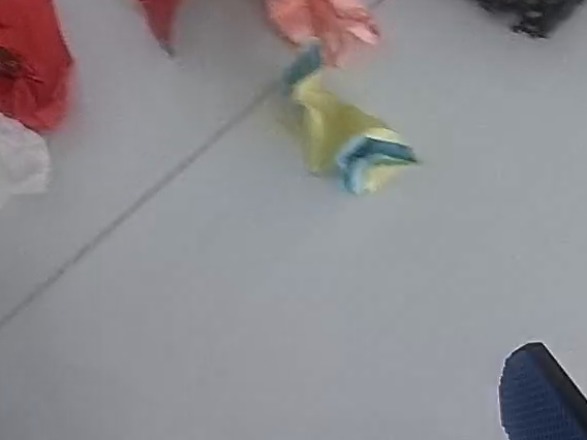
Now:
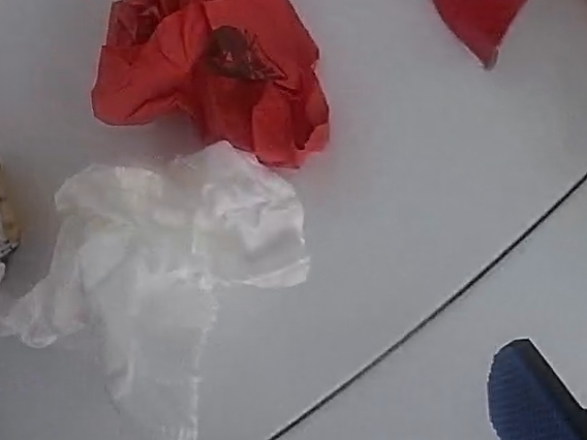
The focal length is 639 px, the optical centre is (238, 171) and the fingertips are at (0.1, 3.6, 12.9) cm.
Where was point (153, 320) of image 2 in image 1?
out of view
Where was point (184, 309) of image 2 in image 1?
out of view
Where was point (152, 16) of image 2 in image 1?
out of view
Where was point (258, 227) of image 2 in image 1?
[18, 159]
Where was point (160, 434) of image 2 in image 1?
out of view
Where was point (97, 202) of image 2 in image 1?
out of view
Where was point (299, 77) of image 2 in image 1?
[47, 73]
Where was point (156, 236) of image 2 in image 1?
out of view
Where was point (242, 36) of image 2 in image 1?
[8, 51]
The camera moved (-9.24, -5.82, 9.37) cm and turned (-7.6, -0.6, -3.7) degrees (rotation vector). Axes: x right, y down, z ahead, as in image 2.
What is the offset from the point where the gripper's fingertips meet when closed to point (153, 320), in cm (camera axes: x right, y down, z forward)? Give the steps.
Match in image 1: out of view, so can't triangulate
Estimated depth ≈ 14.4 cm
Right of the camera = (x − centre x) × depth / focal length = (153 − 238) × 14.4 / 639 = -1.9 cm
Down from the camera = (y − centre y) × depth / focal length = (320 − 171) × 14.4 / 639 = 3.4 cm
From the fingertips = (right, down, depth) − fingertips = (-1.9, 3.4, 14.4) − (0.1, 3.6, 12.9) = (-2.0, -0.2, 1.5) cm
Would closing now pinch that exact spot? maybe
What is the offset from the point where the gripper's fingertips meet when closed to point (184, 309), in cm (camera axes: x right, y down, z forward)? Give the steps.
Match in image 1: out of view, so can't triangulate
Estimated depth ≈ 14.9 cm
Right of the camera = (x − centre x) × depth / focal length = (184 − 238) × 14.9 / 639 = -1.3 cm
Down from the camera = (y − centre y) × depth / focal length = (309 − 171) × 14.9 / 639 = 3.2 cm
From the fingertips = (right, down, depth) − fingertips = (-1.3, 3.2, 14.9) − (0.1, 3.6, 12.9) = (-1.4, -0.4, 2.0) cm
Would closing now pinch that exact spot? no
